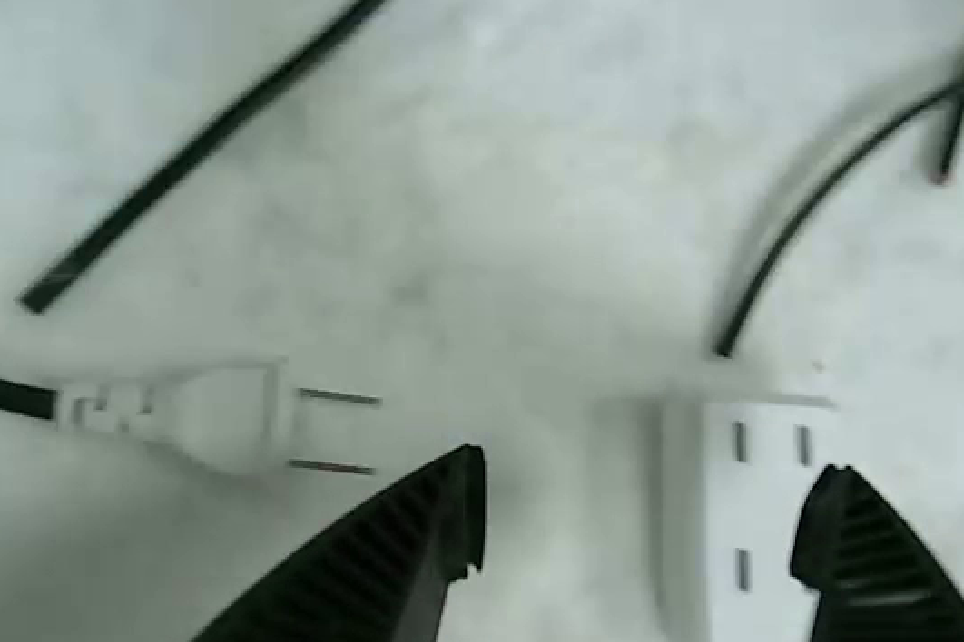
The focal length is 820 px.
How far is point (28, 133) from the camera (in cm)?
16.1
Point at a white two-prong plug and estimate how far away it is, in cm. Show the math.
Location: (224, 414)
Edges: (216, 367), (216, 470)
Size in the image = 470 − 367 = 103 px
True size ≈ 2.0 cm
Distance from the camera = focal length × true size ÷ size in the image = 820 × 2.0 ÷ 103 = 15.9 cm
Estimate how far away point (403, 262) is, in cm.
16.7
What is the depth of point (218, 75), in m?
0.170
